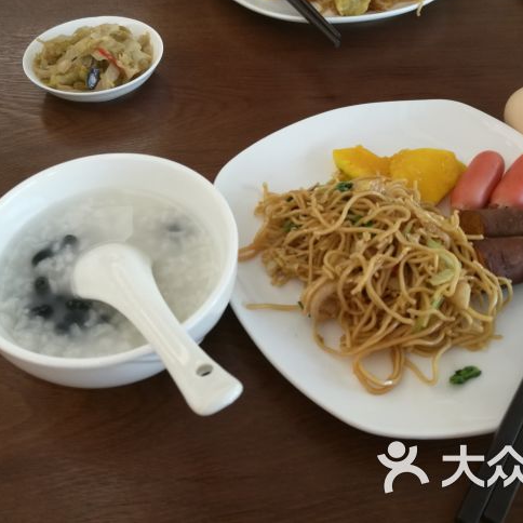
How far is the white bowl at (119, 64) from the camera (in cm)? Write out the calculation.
Opposite edges: (22, 58), (162, 58)
Actual size: about 9.6 cm
Size in the image = 162 - 22 = 140 px
Focal length: about 590 px
Depth = focal length * actual size / size in the image = 590 * 9.6 / 140 = 40.5 cm
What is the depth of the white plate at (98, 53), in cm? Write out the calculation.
Opposite edges: (22, 67), (164, 50)
Actual size: about 9.8 cm
Size in the image = sqrt((164 - 22)^2 + (67 - 50)^2) = 143 px
Depth = focal length * actual size / size in the image = 590 * 9.8 / 143 = 40.4 cm
